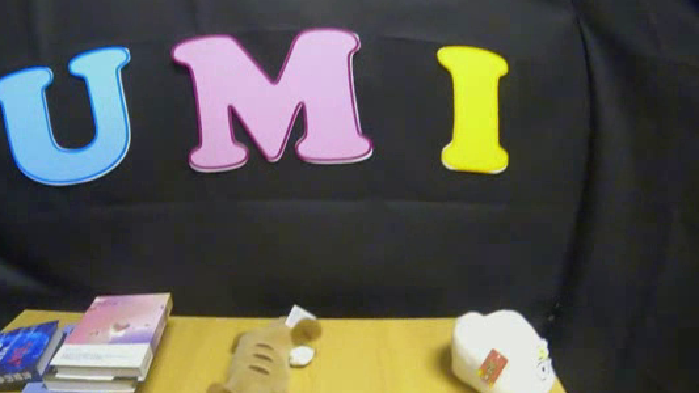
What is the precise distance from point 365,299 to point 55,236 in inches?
29.49

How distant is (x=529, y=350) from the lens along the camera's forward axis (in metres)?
0.57

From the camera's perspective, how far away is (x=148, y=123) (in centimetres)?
82.0

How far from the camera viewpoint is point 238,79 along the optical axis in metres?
0.83

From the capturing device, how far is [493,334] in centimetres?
61.3

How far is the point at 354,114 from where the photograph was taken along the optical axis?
88.3 cm

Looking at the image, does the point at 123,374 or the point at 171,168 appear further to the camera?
the point at 171,168

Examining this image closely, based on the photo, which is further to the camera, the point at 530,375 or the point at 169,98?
the point at 169,98

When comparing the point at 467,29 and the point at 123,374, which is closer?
the point at 123,374

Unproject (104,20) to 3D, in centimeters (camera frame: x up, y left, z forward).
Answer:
(47.9, 46.8, 76.8)

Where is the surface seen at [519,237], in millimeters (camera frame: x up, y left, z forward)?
(-87, -429, 1010)

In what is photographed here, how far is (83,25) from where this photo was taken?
762 millimetres

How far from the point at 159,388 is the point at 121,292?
1.280 ft

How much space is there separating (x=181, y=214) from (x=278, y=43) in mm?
466

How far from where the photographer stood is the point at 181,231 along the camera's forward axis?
2.850 ft

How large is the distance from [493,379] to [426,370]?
154 mm

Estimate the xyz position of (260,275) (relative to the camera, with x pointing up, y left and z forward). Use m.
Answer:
(-0.198, 0.193, 0.910)

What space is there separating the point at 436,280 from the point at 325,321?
11.57 inches

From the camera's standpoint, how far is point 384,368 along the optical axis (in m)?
0.68

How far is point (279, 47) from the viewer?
2.746 feet

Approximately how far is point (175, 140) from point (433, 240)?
23.76 inches

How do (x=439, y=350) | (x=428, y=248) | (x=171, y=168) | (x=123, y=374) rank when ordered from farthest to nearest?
(x=428, y=248) → (x=171, y=168) → (x=439, y=350) → (x=123, y=374)

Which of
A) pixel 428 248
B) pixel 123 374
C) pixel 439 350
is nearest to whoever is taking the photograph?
pixel 123 374
